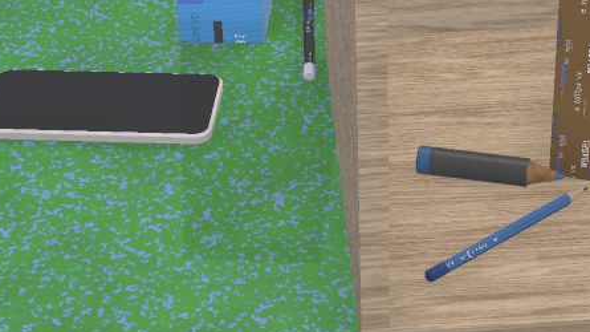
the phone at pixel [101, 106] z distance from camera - 114.9 cm
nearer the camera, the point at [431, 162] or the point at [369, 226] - the point at [369, 226]
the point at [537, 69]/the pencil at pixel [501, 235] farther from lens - the point at [537, 69]
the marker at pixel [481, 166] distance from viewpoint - 104.4 cm
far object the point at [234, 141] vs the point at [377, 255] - the point at [234, 141]
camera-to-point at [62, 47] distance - 122.8 cm
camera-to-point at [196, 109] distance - 114.3 cm
